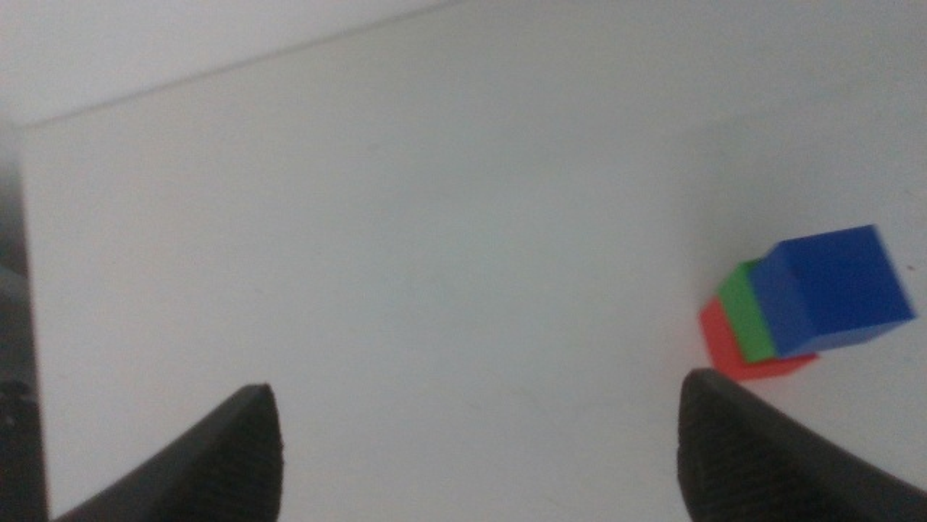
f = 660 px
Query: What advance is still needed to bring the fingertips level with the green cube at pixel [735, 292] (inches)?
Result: 10
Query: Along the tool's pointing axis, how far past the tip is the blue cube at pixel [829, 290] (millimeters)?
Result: 199
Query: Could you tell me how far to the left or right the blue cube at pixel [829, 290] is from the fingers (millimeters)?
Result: 177 right
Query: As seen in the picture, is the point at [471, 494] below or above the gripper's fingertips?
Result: below
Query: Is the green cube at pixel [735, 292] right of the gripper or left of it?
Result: right
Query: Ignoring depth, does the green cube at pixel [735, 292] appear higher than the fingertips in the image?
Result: yes
